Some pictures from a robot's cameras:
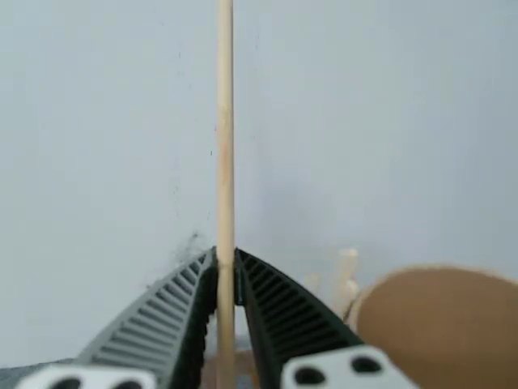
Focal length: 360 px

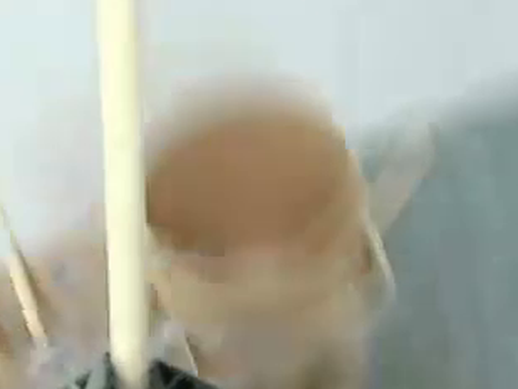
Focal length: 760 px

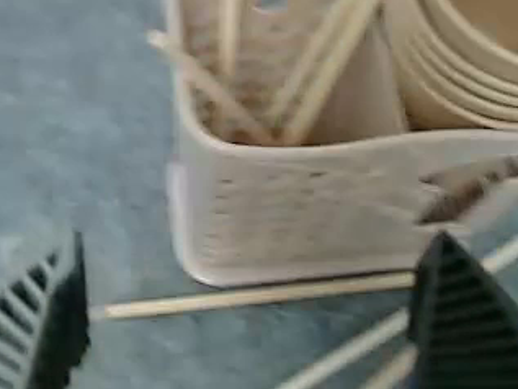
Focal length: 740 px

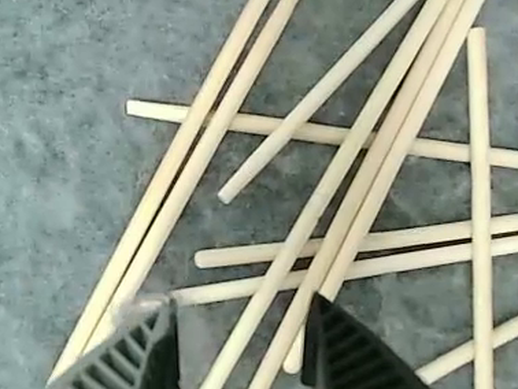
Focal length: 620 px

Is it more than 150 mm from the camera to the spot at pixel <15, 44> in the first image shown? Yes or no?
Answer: Yes.
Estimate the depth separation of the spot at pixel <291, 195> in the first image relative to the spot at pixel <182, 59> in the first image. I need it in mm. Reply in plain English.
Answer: The depth of the spot at pixel <291, 195> in the first image exceeds that of the spot at pixel <182, 59> in the first image by 54 mm.
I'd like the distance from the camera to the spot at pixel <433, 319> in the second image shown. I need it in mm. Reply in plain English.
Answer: The distance between the lens and the spot at pixel <433, 319> in the second image shown is 423 mm.
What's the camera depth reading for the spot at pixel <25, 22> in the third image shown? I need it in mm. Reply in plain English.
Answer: The distance from the camera to the spot at pixel <25, 22> in the third image shown is 405 mm.
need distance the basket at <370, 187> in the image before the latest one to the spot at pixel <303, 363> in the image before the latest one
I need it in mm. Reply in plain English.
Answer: The basket at <370, 187> in the image before the latest one and the spot at pixel <303, 363> in the image before the latest one sit about 113 mm from each other.
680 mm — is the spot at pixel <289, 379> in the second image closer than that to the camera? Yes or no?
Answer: Yes.
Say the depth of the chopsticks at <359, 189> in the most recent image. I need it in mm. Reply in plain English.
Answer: From where the picture was taken, the chopsticks at <359, 189> in the most recent image is about 192 mm away.
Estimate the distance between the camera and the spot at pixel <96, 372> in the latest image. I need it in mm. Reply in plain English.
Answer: The spot at pixel <96, 372> in the latest image sits 106 mm from the camera.
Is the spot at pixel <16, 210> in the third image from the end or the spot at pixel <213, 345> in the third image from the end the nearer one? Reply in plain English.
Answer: Of the spot at pixel <213, 345> in the third image from the end and the spot at pixel <16, 210> in the third image from the end, the one nearer the lens is the spot at pixel <213, 345> in the third image from the end.
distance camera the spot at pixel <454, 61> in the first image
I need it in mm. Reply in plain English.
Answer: The distance from the camera to the spot at pixel <454, 61> in the first image is 256 mm.
